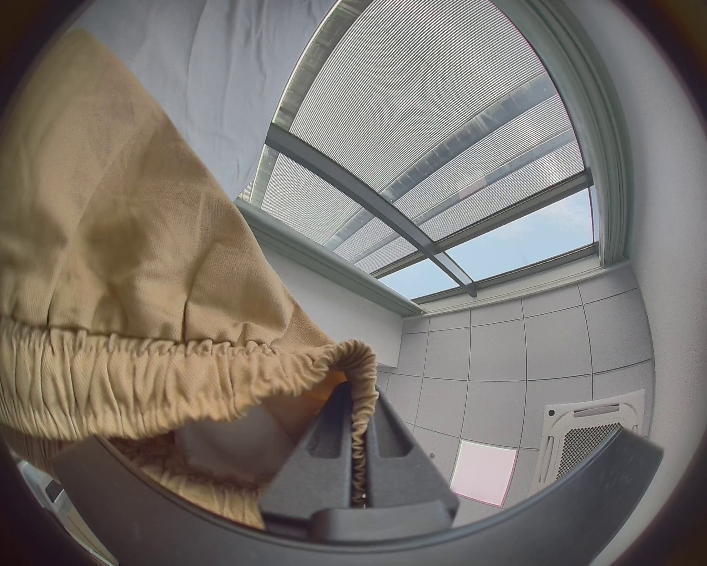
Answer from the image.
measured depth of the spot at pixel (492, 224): 1.26 meters
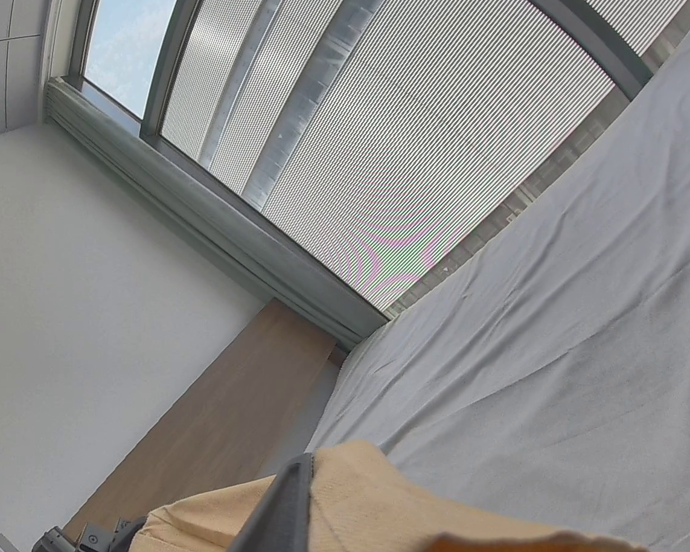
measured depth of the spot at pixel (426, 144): 1.13 meters
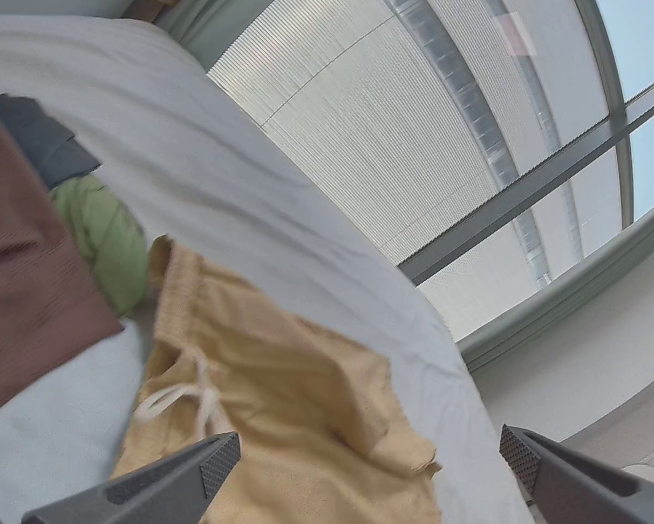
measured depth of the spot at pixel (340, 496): 0.23 meters
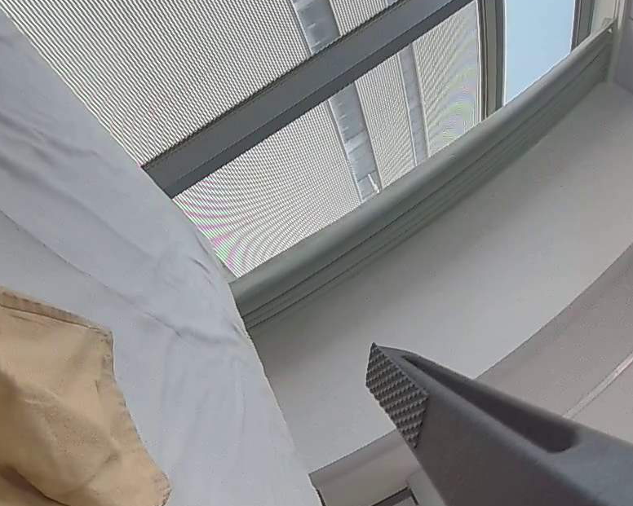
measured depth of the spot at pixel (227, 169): 1.54 meters
